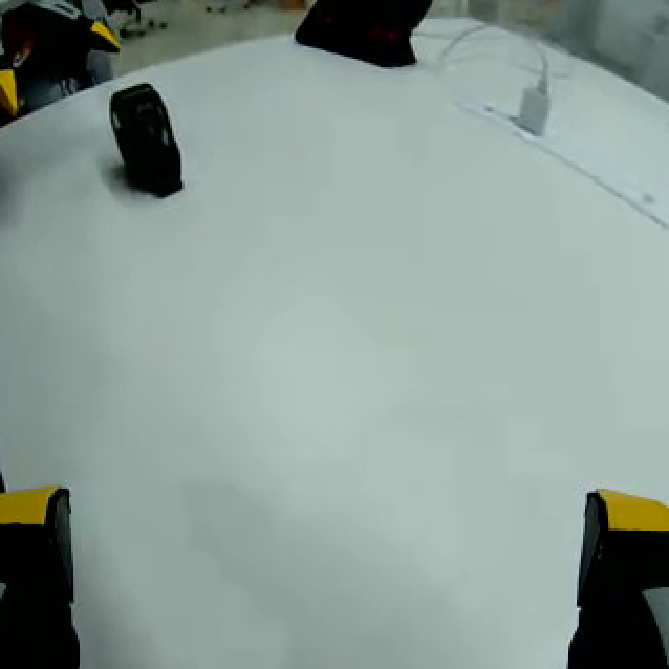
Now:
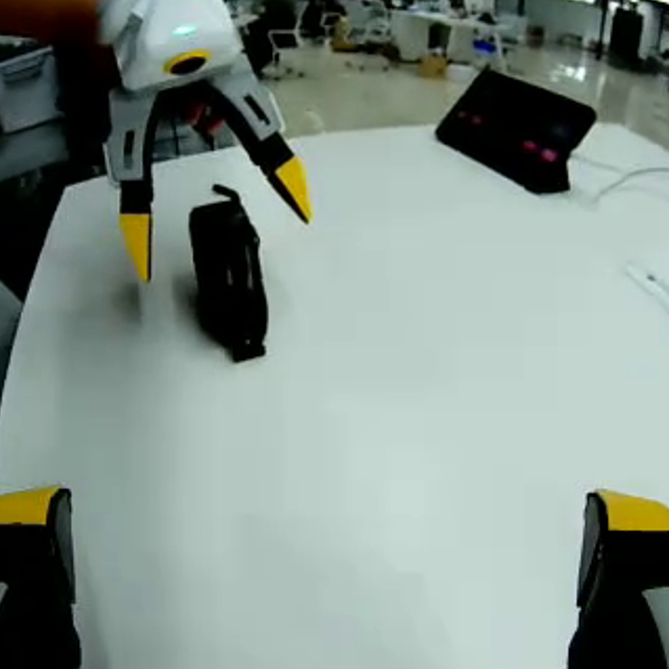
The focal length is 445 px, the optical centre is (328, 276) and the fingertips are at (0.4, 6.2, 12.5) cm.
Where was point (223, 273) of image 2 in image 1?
[145, 129]
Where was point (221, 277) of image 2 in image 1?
[143, 134]
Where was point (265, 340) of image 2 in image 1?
[182, 177]
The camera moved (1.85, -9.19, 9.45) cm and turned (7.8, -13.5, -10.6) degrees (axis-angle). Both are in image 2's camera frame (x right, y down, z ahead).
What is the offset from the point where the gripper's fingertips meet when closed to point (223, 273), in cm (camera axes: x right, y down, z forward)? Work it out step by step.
Match in image 1: (145, 129)
Lens distortion: too large to triangulate
Estimated depth ≈ 29.7 cm
Right of the camera = (x − centre x) × depth / focal length = (223 − 328) × 29.7 / 445 = -7.0 cm
Down from the camera = (y − centre y) × depth / focal length = (273 − 276) × 29.7 / 445 = -0.2 cm
Offset = (right, down, depth) − fingertips = (-7.0, -0.2, 29.7) − (0.4, 6.2, 12.5) = (-7.4, -6.4, 17.2) cm
Between the fingers? no
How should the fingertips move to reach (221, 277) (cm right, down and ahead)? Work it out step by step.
Match in image 1: (143, 134)
Lens distortion: too large to triangulate
Estimated depth ≈ 29.7 cm
Right of the camera ≈ -7.3 cm
Down from the camera ≈ 0.1 cm
Offset = (right, down, depth) − fingertips = (-7.3, 0.1, 29.7) − (0.4, 6.2, 12.5) = (-7.7, -6.1, 17.2) cm
Between the fingers? no
